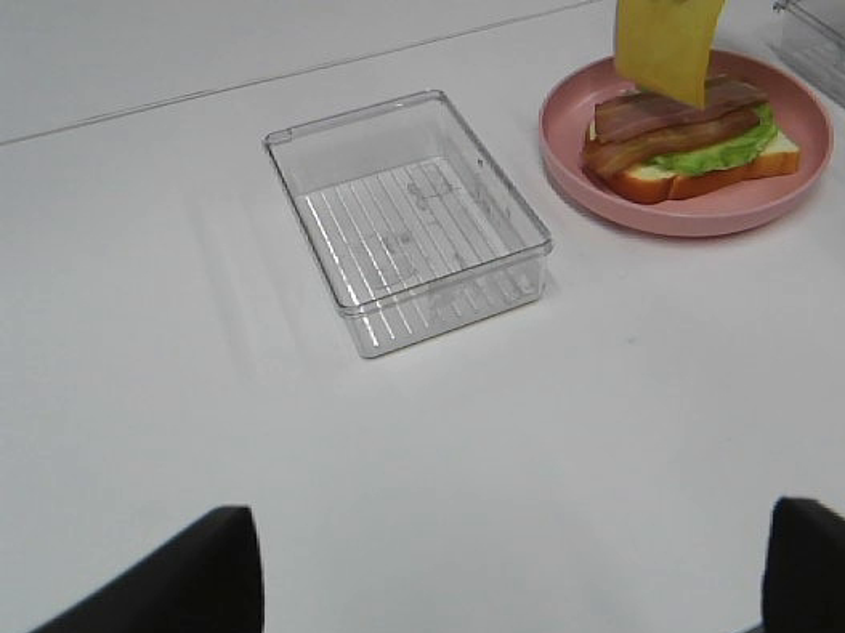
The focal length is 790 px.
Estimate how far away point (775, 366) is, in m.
0.464
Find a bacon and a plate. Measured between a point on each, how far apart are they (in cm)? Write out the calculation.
Bacon: pixel (629, 116), depth ≈ 55.2 cm
Plate: pixel (749, 204), depth ≈ 54.9 cm
Difference in the image plane ≈ 10.3 cm
Depth difference = 55.2 - 54.9 = 0.3 cm
Distance = √(difference in the image plane² + depth difference²) = √(10.3² + 0.3²) = 10.3 cm
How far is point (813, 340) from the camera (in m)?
0.476
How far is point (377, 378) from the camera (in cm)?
46.5
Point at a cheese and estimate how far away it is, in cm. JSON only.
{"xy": [664, 36], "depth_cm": 51.2}
